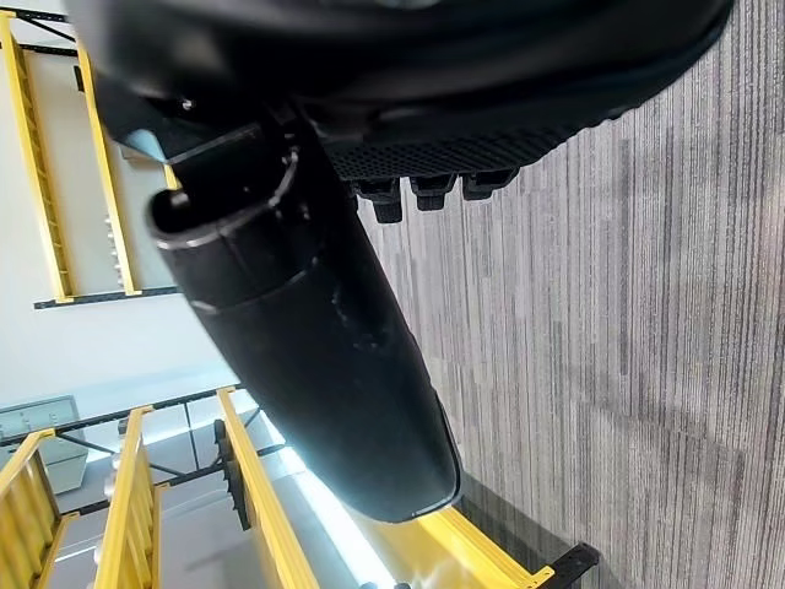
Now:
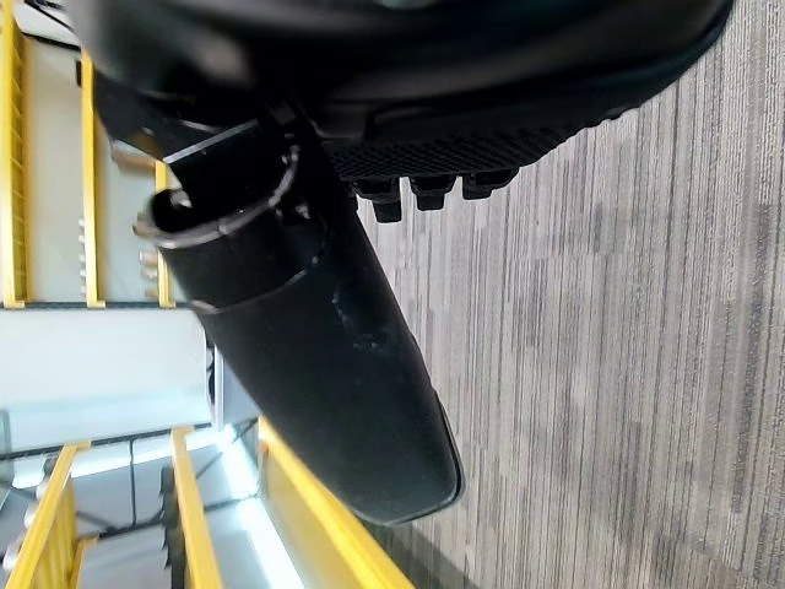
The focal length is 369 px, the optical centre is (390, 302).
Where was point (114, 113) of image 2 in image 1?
on the gripper
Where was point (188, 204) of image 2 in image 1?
on the gripper
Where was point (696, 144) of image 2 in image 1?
hidden
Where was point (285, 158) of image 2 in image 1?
on the gripper
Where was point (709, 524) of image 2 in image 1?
[607, 382]
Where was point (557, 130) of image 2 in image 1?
on the gripper
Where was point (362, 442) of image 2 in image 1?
on the gripper
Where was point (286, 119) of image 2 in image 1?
on the gripper
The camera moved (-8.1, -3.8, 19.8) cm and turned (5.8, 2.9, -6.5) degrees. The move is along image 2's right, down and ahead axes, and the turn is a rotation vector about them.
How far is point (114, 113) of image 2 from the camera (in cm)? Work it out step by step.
In image 1: it moves with the camera, so can't triangulate
Depth ≈ 5.1 cm
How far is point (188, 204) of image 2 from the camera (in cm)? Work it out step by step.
In image 1: it moves with the camera, so can't triangulate
Depth ≈ 5.6 cm
